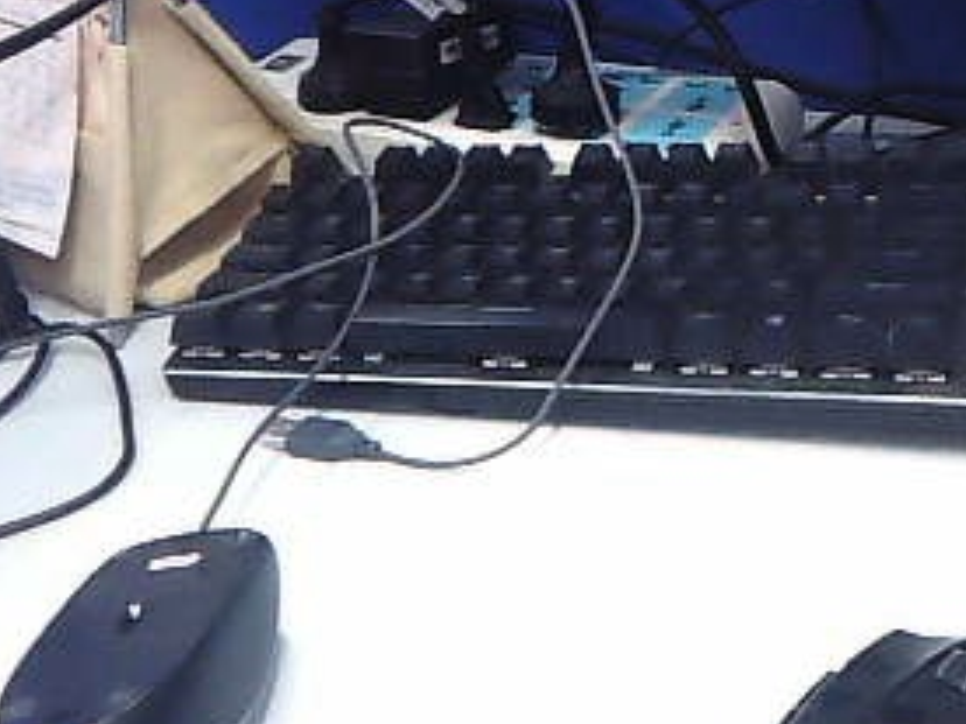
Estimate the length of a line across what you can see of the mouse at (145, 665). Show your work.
Physical size ≈ 7.2 cm
Opposite edges: (3, 689), (279, 643)
Size in the image = √((279 − 3)² + (689 − 643)²) = 280 px
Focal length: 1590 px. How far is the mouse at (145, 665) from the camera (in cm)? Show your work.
Depth = focal length × physical size / size in the image = 1590 × 7.2 / 280 = 40.9 cm
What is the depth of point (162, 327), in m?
0.636
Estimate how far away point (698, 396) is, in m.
0.522
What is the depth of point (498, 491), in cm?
52.3
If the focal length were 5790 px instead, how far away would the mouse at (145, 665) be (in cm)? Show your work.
Depth = focal length × physical size / size in the image = 5790 × 7.2 / 280 = 148.9 cm
